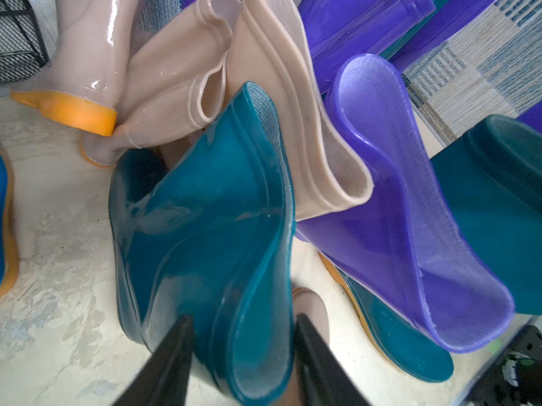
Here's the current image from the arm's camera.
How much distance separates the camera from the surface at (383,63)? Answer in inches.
5.6

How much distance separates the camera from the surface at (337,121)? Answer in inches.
5.1

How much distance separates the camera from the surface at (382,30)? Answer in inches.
11.2

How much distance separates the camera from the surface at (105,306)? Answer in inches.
10.9

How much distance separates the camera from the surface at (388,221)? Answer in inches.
5.7

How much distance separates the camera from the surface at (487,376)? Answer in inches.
16.1

